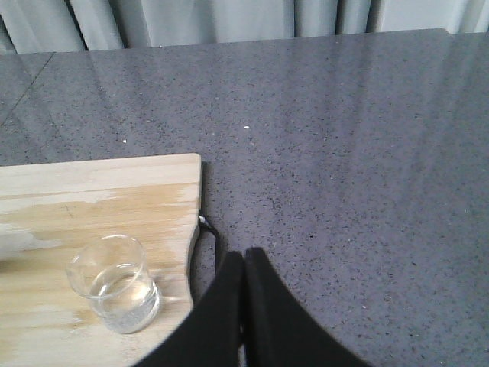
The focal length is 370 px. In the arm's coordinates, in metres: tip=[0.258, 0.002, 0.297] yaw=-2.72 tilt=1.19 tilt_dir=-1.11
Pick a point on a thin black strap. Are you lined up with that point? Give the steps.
Thin black strap: pixel (208, 228)
Where the gripper would land if lowered vertically: below the picture
Gap right in the picture ≈ -0.051 m
Gap up in the picture ≈ 0.160 m
Picture right, in the arm's axes = (cos(yaw), sin(yaw)) = (cos(-2.72), sin(-2.72)) = (-0.912, -0.409)
Picture up, in the arm's axes = (-sin(yaw), cos(yaw)) = (0.409, -0.912)
Move = gap right × picture right + gap up × picture up = -0.051 × (-0.912, -0.409) + 0.160 × (0.409, -0.912) = (0.112, -0.125) m
New position = tip + move = (0.258, 0.002) + (0.112, -0.125) = (0.370, -0.123) m
Distance to move = √(0.112² + (-0.125)²) = 0.168 m
Lined up (within 0.02 m)? 0.168 ≥ 0.02, so no
